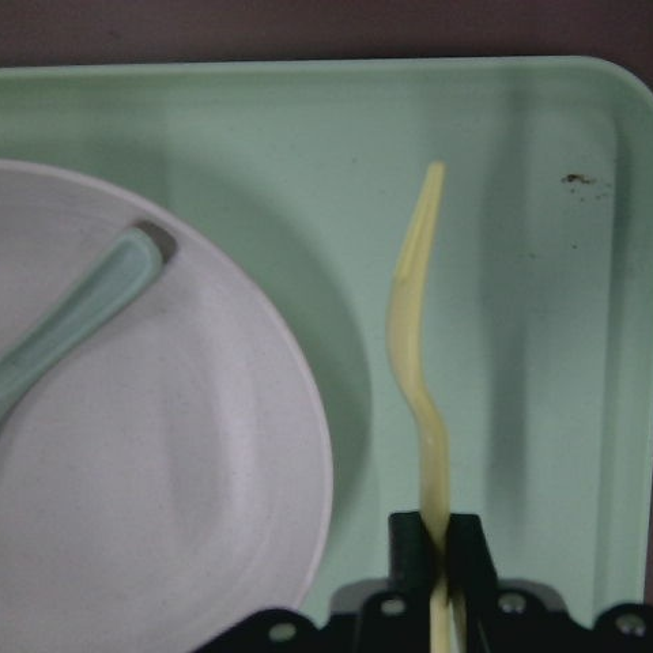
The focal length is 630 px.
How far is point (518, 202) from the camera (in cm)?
21.7
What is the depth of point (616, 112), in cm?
21.0
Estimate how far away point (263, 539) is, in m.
0.232
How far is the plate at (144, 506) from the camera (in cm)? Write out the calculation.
Actual size ~ 10.7 cm
Edges: (17, 406), (321, 406)
Size in pixels = 321 - 17 = 304 px
Distance = focal length * actual size / size in pixels = 630 * 10.7 / 304 = 22.2 cm
